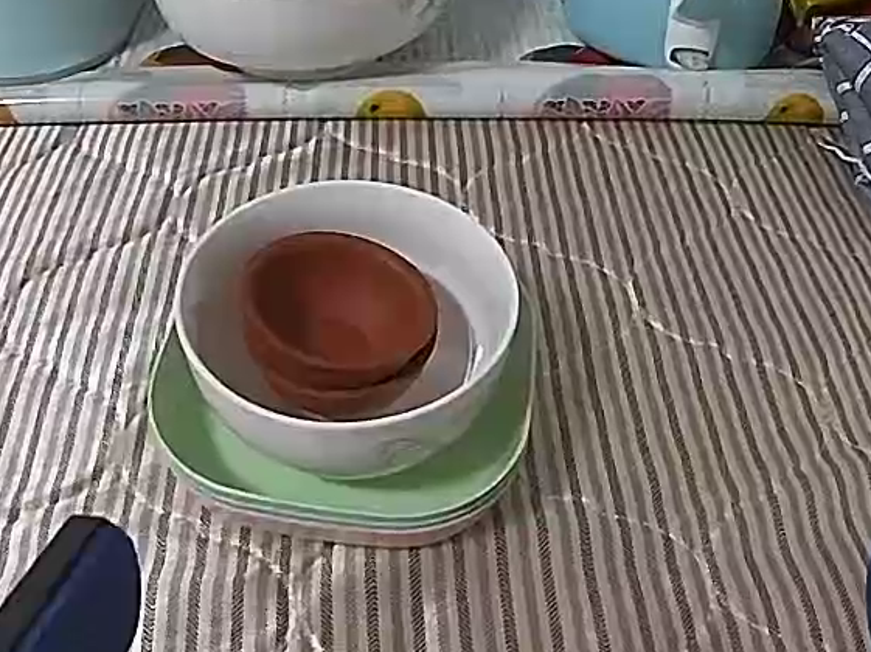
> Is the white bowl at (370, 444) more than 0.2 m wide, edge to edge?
no
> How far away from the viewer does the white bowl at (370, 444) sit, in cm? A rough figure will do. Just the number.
30
